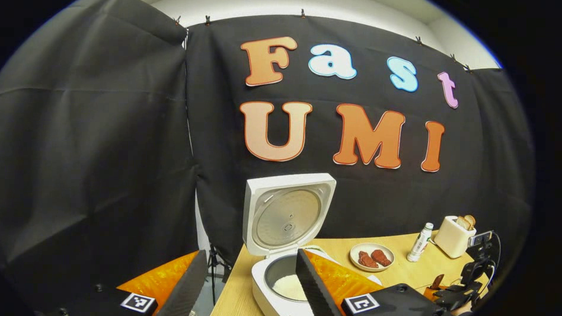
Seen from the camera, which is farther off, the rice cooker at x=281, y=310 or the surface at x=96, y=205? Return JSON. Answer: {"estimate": "surface at x=96, y=205"}
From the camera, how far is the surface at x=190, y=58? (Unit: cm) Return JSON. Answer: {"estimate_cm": 80.0}
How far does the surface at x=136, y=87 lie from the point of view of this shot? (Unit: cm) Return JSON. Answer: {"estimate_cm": 49.9}
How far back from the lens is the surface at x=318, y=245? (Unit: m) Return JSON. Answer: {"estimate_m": 0.747}
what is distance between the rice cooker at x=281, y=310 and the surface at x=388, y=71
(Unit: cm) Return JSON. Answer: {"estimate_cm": 114.0}
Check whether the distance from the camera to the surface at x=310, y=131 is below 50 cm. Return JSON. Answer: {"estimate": false}
